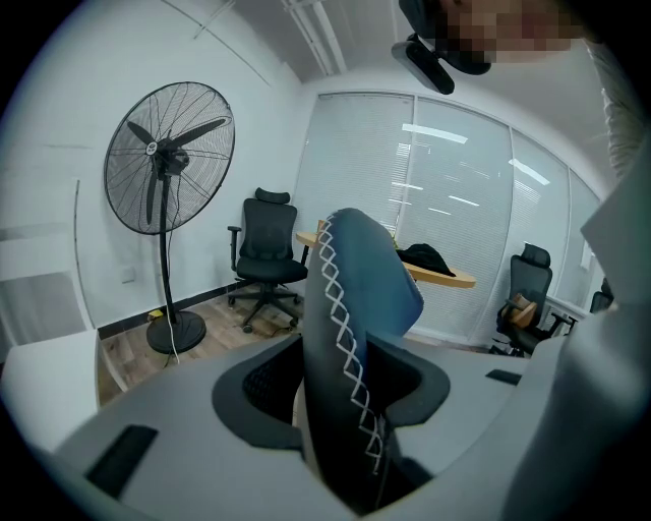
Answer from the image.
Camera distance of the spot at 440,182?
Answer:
about 41.7 inches
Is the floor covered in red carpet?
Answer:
No, it has a wood look.
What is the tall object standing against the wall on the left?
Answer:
It is a black pedestal fan.
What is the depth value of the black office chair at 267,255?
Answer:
about 52.3 inches
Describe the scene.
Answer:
This is a fisheye view of an office-like room with white walls, a wood-look floor and large windows or glass panels with blinds. A dark object with white zigzag lacing rises in the foreground above pale grey surfaces. Behind it are a black standing fan, black office chairs and a light wooden tabletop with a dark item on it.
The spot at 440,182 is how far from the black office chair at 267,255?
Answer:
about 65.6 inches
